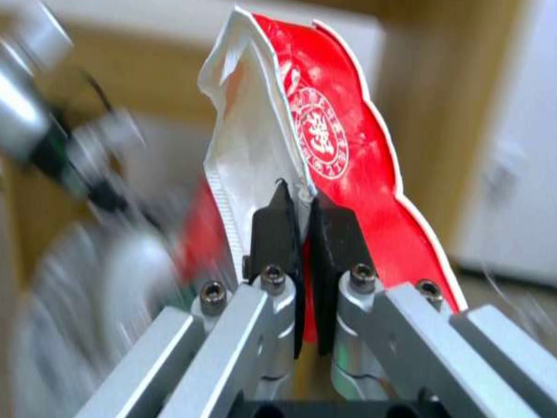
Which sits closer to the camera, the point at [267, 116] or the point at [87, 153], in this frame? point at [267, 116]
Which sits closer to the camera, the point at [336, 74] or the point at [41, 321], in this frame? point at [336, 74]
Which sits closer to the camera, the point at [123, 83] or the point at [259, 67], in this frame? point at [259, 67]
